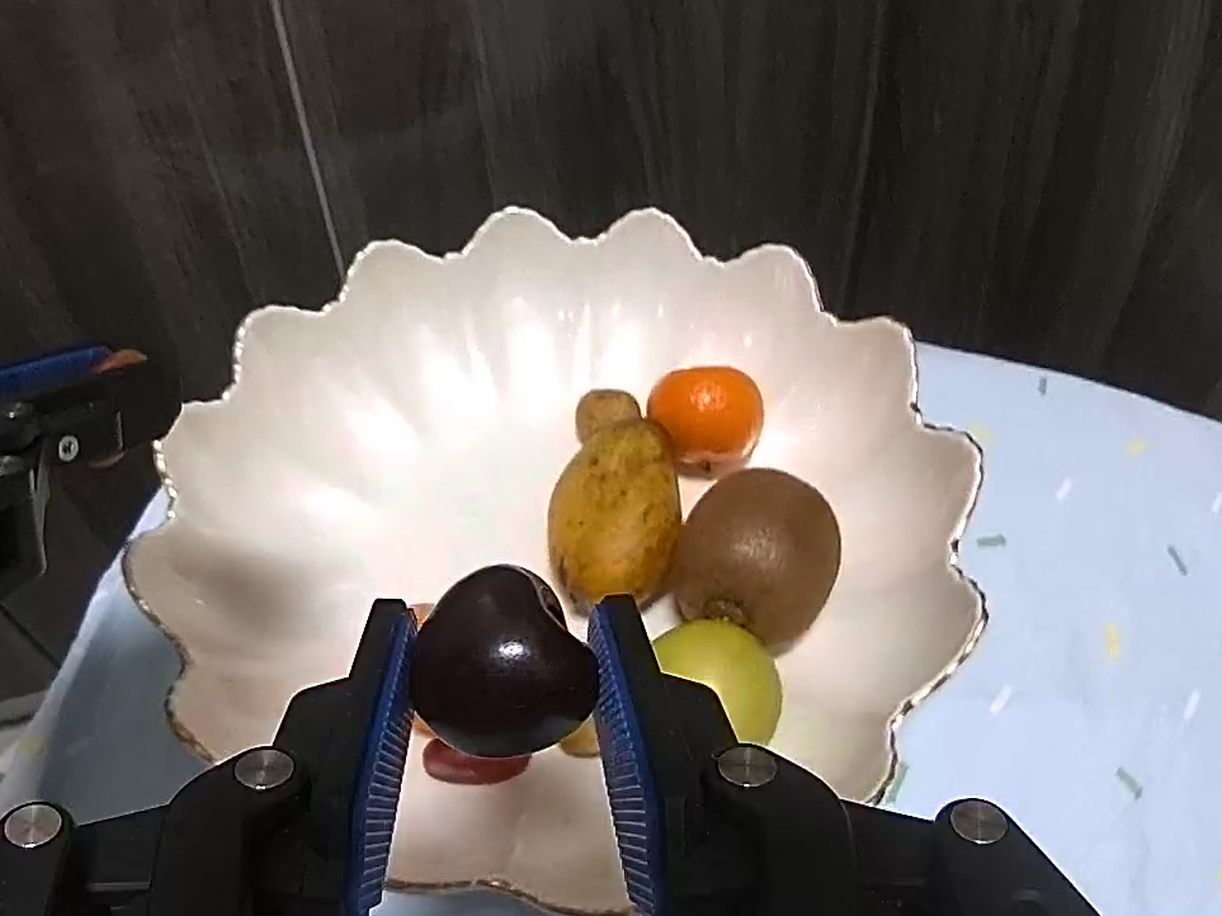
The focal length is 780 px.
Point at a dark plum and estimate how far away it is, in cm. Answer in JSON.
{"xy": [503, 661], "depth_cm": 10.5}
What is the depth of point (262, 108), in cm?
41.6
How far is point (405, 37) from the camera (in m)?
0.417
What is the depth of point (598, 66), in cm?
46.9
